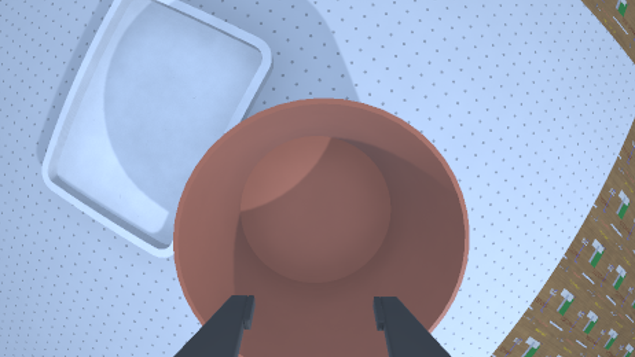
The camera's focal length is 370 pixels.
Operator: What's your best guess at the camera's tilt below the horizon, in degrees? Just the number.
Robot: 83
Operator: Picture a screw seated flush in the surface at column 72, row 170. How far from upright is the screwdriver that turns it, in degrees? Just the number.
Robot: 0
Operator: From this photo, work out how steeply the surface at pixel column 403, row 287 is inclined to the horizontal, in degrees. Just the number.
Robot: 81
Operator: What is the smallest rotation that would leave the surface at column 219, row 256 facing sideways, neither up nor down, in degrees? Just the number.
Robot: 9
